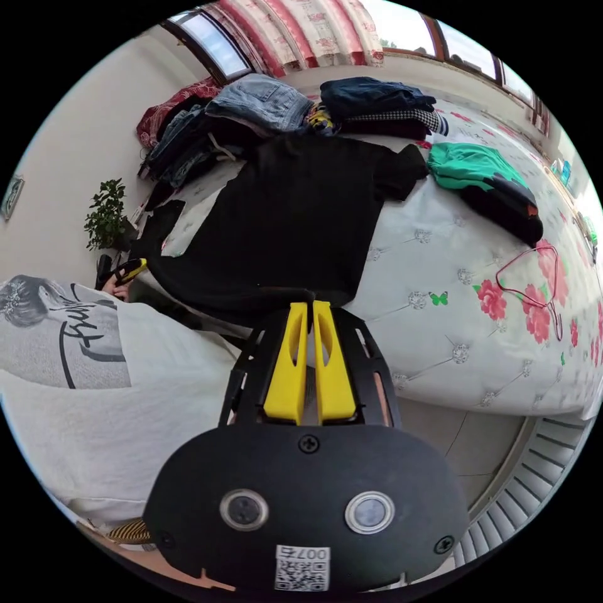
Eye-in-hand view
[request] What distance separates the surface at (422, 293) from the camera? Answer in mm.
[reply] I'd say 268 mm.
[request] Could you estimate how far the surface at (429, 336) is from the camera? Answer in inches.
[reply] It's about 9.7 in away.
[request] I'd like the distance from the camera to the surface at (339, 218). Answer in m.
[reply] 0.357 m or so.
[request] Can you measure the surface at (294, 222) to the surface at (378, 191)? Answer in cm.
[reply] Just about 21.5 cm.
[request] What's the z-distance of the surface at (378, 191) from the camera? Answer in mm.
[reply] Roughly 335 mm.
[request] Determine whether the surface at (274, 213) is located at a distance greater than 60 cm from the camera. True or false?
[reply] False.
